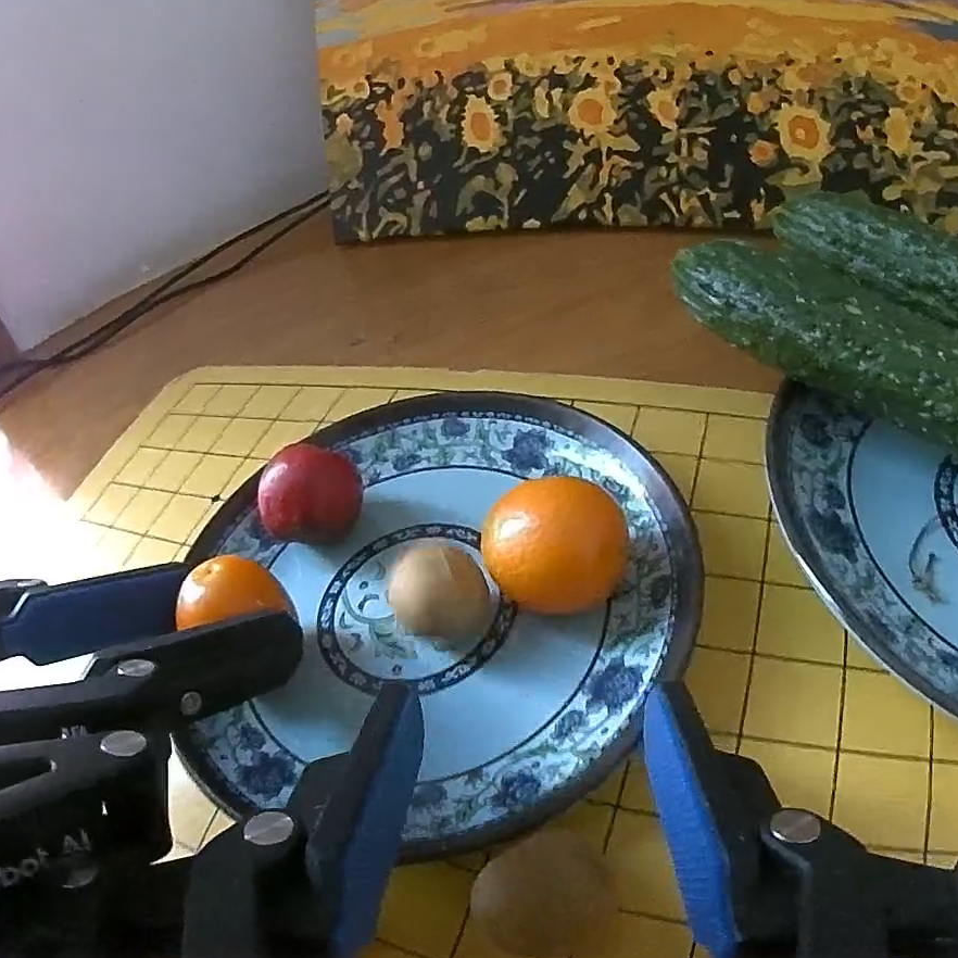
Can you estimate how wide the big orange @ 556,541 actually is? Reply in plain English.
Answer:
My estimate is 3.4 centimeters.
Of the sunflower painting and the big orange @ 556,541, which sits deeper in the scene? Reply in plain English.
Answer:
Looks like the sunflower painting.
